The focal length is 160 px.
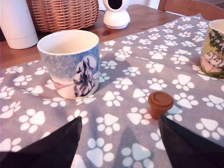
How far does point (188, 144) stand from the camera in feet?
0.283

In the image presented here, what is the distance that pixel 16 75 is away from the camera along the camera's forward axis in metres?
0.285

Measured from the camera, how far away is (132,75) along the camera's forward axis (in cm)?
28.0

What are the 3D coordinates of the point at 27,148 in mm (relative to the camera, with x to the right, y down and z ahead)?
(-44, 34, 84)

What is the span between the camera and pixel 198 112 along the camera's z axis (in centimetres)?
21.3

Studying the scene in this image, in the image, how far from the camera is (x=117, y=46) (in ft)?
1.199

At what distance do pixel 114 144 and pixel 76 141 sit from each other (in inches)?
2.82

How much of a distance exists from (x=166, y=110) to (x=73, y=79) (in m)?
0.121

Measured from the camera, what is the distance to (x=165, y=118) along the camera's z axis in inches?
4.76

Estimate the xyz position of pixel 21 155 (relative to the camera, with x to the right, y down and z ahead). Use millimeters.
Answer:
(-36, 29, 64)

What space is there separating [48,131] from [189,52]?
1.019ft

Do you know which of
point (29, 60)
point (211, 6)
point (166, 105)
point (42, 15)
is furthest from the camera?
point (211, 6)

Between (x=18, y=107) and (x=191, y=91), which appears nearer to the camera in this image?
(x=18, y=107)

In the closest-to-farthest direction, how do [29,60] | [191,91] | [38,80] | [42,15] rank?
1. [191,91]
2. [38,80]
3. [29,60]
4. [42,15]

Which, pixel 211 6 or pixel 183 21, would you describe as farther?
pixel 211 6

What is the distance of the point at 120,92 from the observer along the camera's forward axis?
9.61 inches

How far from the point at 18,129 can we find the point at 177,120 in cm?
19.8

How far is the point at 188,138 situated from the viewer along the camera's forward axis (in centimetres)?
9.1

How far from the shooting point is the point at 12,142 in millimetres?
184

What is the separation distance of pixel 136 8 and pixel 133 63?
1.387 ft

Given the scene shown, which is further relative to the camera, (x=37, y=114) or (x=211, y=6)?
(x=211, y=6)

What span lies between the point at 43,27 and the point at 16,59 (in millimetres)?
118

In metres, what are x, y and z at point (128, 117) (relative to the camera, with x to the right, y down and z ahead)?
(0.022, 0.043, 0.209)
